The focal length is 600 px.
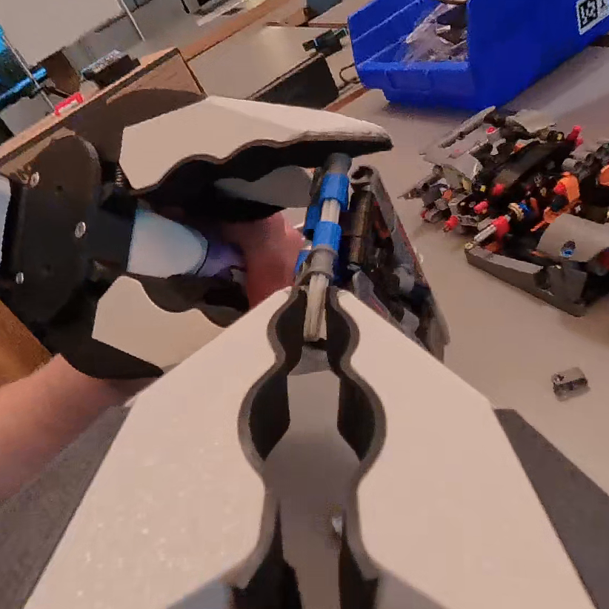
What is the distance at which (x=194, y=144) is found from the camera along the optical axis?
0.641 ft

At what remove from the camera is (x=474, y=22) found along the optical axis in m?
0.522

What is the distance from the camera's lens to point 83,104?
71.8cm

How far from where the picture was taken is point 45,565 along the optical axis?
68 millimetres

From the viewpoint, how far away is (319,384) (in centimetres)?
37.4

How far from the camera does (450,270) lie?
1.340ft

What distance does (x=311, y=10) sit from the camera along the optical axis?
1585mm

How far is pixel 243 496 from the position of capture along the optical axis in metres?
0.077
